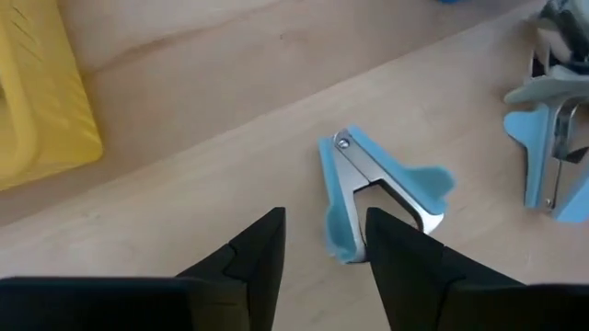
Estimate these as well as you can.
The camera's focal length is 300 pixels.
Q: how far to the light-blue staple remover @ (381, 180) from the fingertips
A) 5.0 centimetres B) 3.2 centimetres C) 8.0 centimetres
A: B
